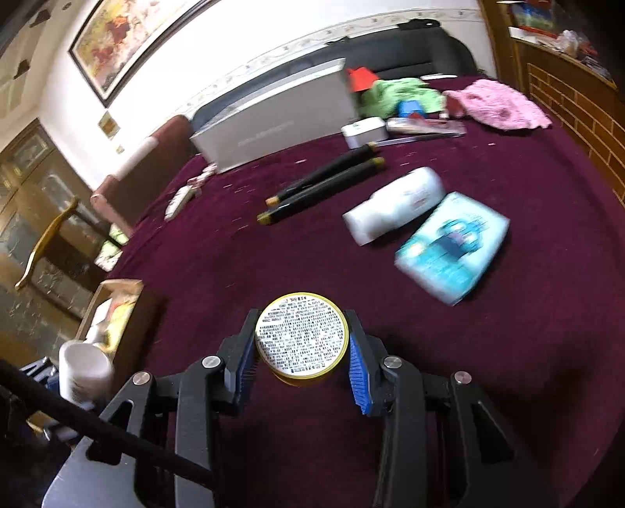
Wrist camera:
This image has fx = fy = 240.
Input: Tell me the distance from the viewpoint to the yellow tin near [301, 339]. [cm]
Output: Its depth is about 9.8 centimetres.
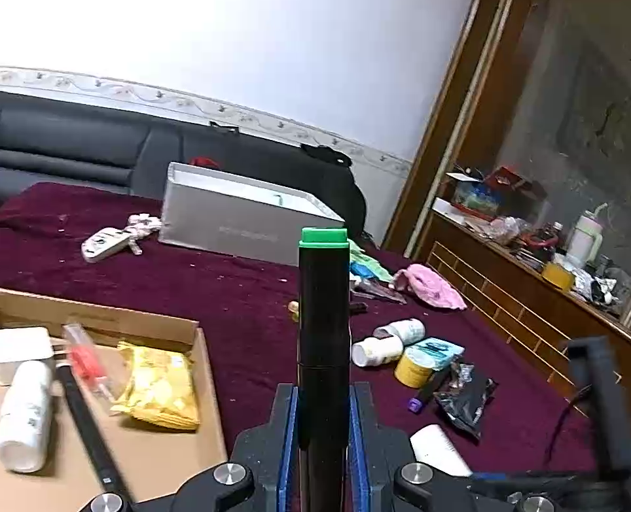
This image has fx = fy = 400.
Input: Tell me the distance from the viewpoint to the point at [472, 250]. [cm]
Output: Its depth is about 143.5 centimetres.
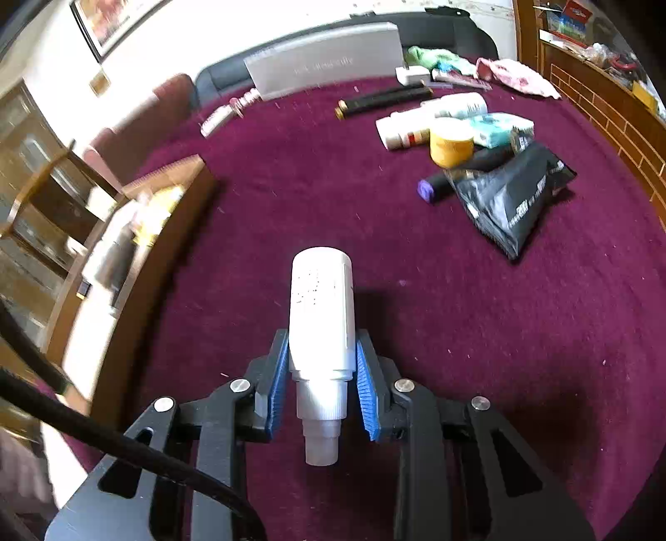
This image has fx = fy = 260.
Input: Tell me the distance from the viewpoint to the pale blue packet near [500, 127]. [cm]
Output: Its depth is about 16.4 centimetres.
